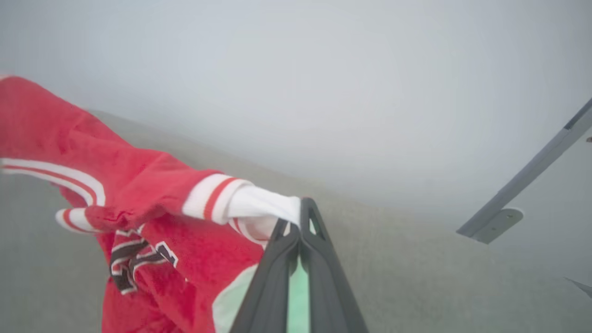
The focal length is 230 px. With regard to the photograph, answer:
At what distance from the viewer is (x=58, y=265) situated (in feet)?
0.895

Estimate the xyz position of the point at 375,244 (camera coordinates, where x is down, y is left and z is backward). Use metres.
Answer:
(0.099, -0.101, -0.284)

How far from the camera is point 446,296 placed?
242 millimetres

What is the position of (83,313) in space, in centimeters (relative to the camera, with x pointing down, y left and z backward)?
(16.2, 23.3, -23.7)

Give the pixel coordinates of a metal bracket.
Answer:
(494,225)

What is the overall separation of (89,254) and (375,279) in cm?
35.5

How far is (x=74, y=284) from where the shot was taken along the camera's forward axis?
10.14 inches

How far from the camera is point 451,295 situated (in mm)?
243

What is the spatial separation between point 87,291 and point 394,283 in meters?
0.352

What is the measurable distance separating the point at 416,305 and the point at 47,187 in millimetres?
567

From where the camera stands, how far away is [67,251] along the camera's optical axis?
28.5 cm

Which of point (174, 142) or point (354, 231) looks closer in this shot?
point (354, 231)

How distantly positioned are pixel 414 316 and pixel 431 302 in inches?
1.04

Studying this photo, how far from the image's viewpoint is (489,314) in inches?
9.01

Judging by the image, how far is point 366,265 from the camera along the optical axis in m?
0.268

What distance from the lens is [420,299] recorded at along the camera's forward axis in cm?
24.3

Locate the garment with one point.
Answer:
(138, 194)
